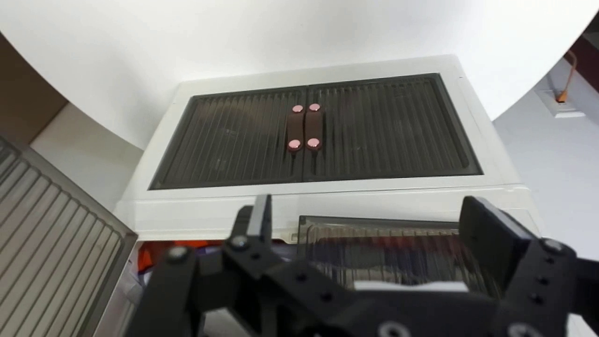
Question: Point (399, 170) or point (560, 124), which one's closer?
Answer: point (399, 170)

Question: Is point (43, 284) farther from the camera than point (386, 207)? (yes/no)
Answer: no

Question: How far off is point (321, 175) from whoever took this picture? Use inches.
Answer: 16.1

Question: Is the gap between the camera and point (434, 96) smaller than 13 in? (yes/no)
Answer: no

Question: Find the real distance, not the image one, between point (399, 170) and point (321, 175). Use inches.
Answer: 3.6

